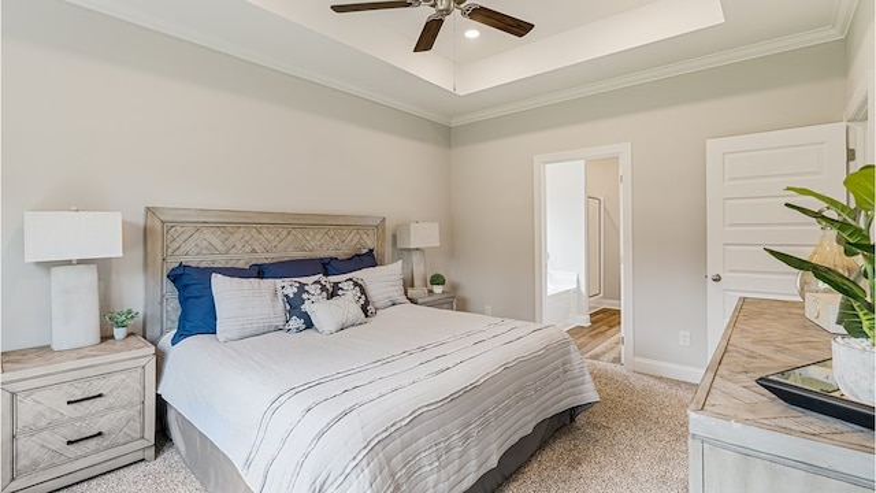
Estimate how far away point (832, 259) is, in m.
1.548
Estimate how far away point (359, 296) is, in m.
3.021
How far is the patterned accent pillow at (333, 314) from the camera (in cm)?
266.2
